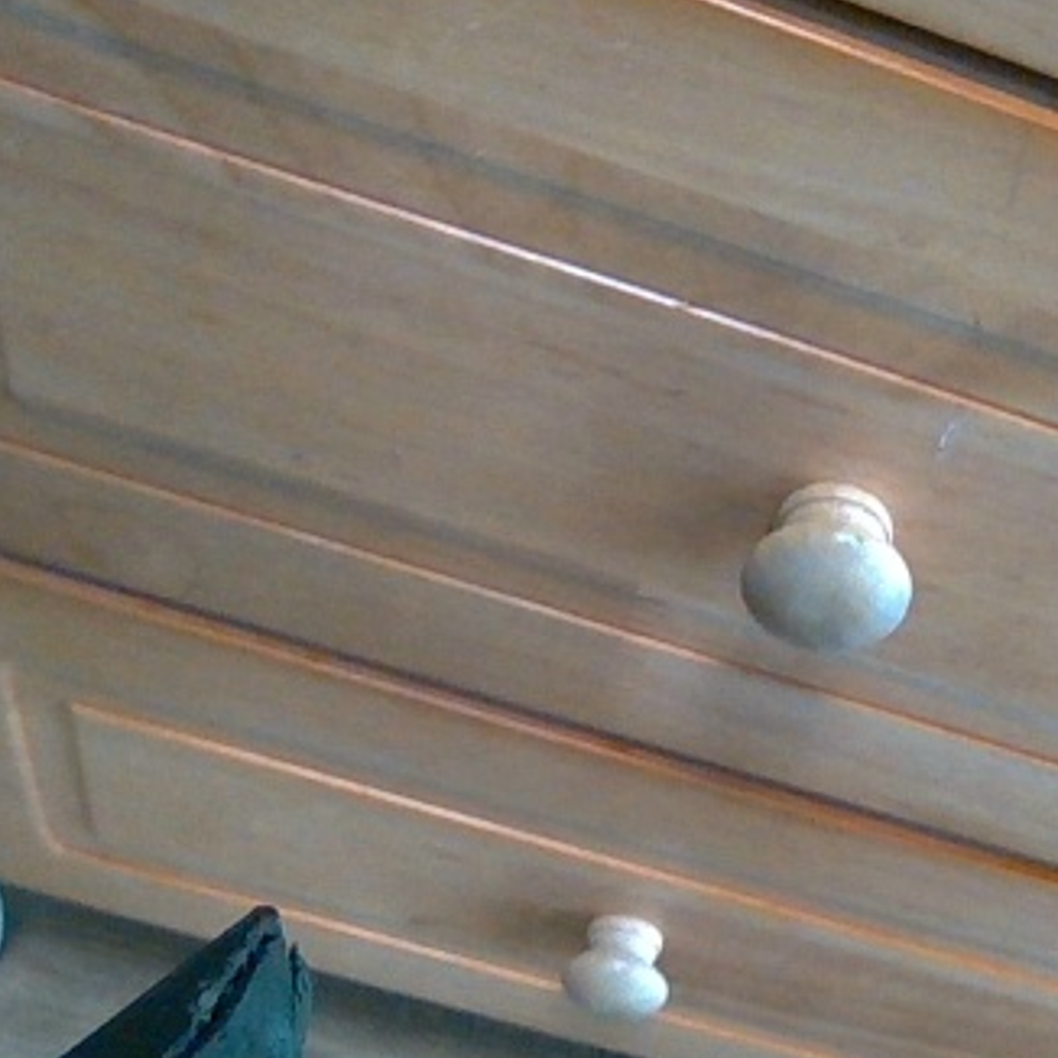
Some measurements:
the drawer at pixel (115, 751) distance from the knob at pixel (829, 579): 18.4cm
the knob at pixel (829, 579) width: 2.4cm
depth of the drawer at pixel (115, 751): 28.9cm
